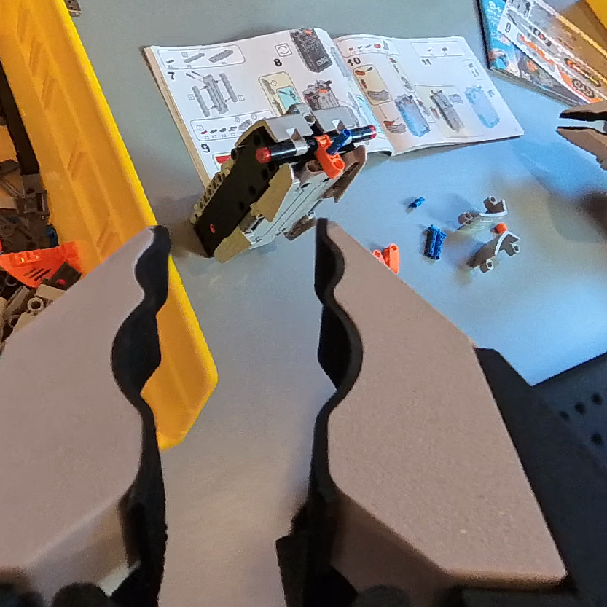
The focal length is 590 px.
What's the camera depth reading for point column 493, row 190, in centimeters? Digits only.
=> 54.9
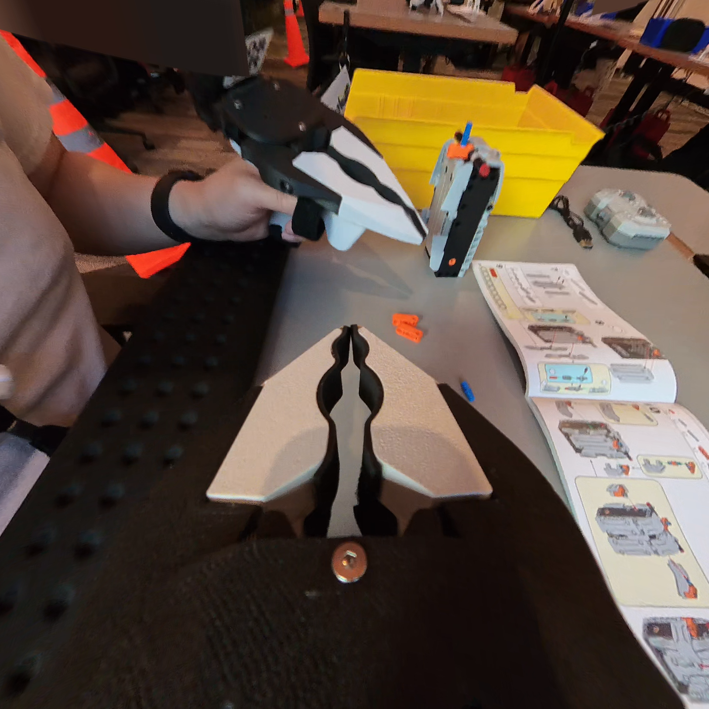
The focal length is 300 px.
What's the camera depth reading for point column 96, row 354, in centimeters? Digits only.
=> 24.0
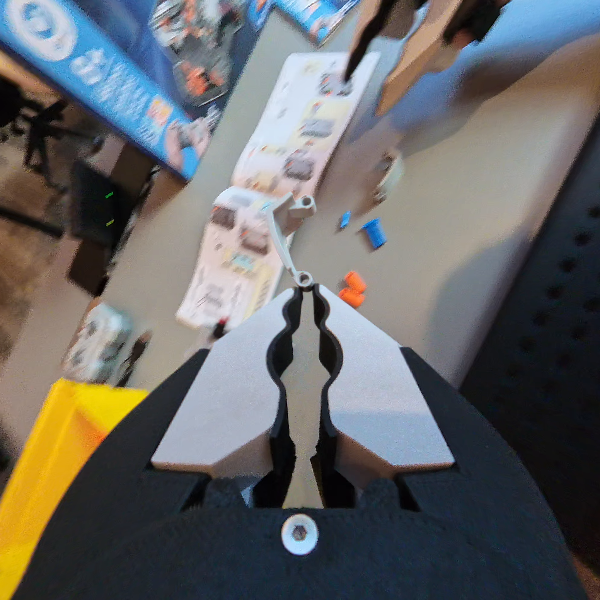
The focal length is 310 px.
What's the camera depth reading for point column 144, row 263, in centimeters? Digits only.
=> 46.7
